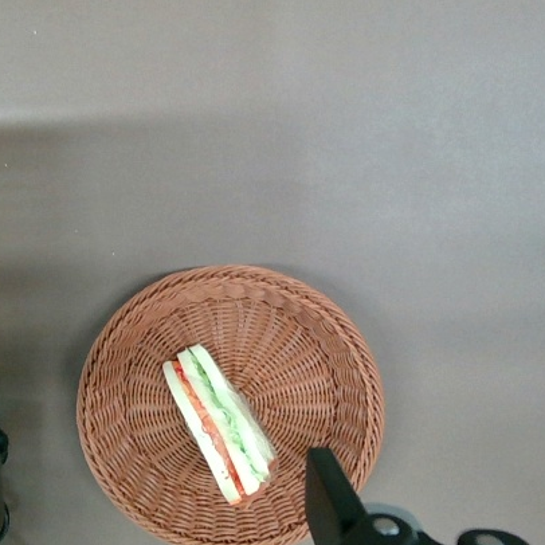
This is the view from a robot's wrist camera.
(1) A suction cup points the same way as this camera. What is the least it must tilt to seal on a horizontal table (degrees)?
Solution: roughly 8 degrees
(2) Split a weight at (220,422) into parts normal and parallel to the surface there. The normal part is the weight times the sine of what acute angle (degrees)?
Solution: roughly 47 degrees
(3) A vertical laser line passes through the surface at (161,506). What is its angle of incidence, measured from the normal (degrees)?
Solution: roughly 58 degrees
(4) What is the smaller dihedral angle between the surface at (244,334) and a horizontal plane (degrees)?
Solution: roughly 3 degrees
